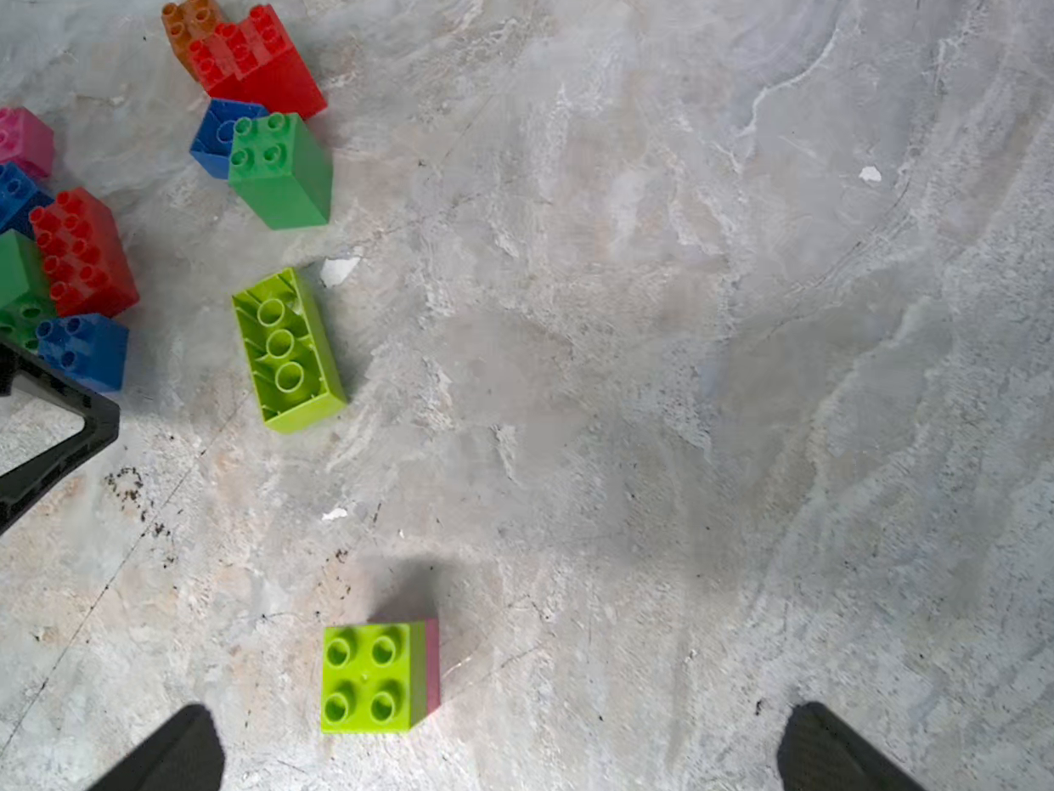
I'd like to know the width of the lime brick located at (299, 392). 4 centimetres
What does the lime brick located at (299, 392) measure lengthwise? 7 centimetres
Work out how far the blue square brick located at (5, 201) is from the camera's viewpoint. 31 centimetres
